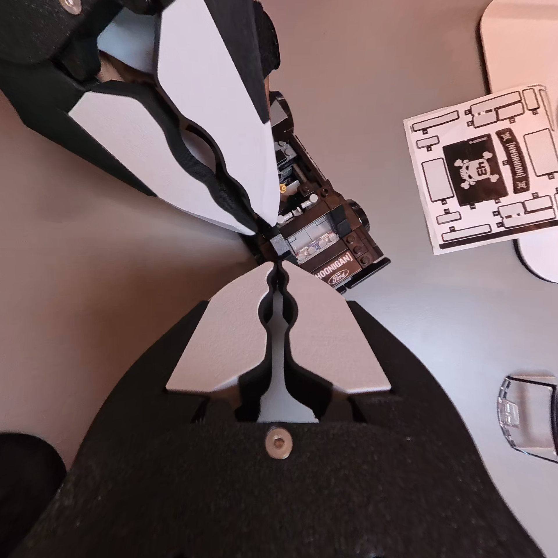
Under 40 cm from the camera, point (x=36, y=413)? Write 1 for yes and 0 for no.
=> 1
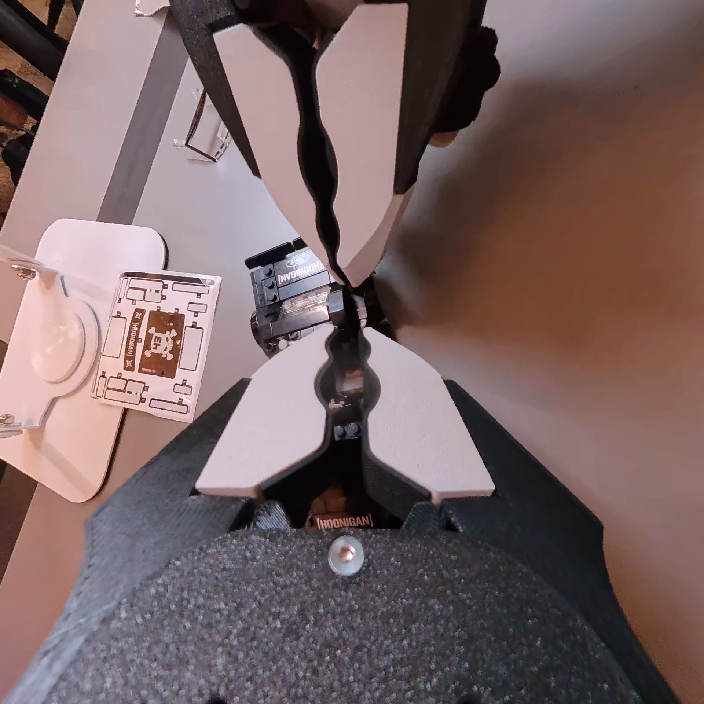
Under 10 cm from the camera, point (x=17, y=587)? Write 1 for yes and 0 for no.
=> 0
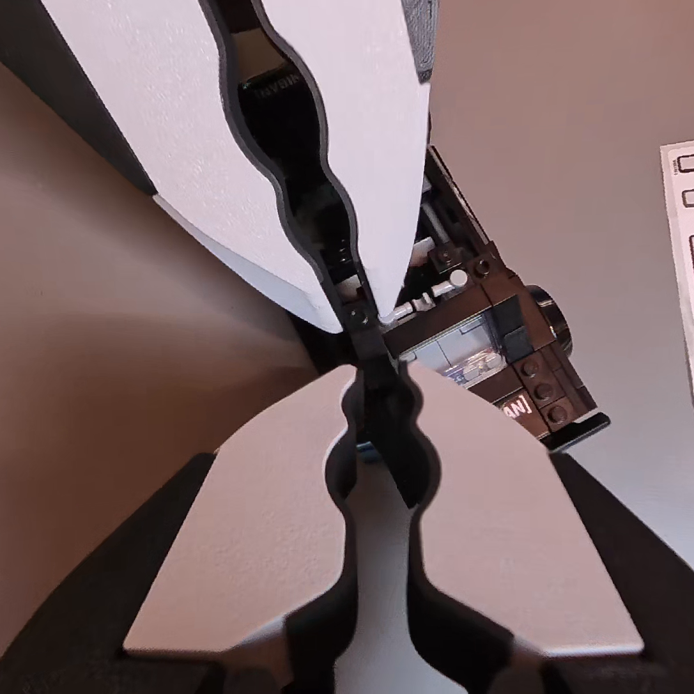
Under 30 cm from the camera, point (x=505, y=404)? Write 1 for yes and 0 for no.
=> 1
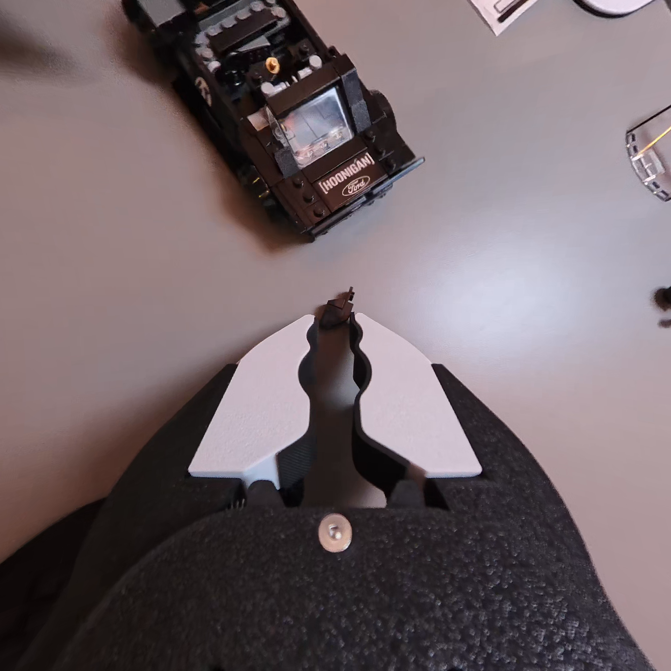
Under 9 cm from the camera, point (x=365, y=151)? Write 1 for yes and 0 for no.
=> 0
